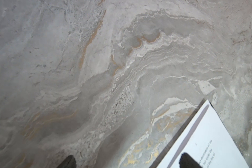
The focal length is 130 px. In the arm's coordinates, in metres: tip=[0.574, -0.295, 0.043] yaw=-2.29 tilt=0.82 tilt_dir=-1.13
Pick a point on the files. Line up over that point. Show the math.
Files: at (215, 158)
Where the gripper would land: (116, 155)
Gap right in the picture ≈ 0.135 m
Gap up in the picture ≈ -0.015 m
Picture right, in the arm's axes = (cos(yaw), sin(yaw)) = (cos(-2.29), sin(-2.29)) = (-0.659, -0.752)
Picture up, in the arm's axes = (-sin(yaw), cos(yaw)) = (0.752, -0.659)
Move = gap right × picture right + gap up × picture up = 0.135 × (-0.659, -0.752) + (-0.015) × (0.752, -0.659) = (-0.100, -0.092) m
Goal = tip + move = (0.574, -0.295) + (-0.100, -0.092) = (0.474, -0.387) m
Distance to move = √((-0.100)² + (-0.092)²) = 0.136 m
Lined up to begin with (within 0.02 m)? 0.136 ≥ 0.02, so no
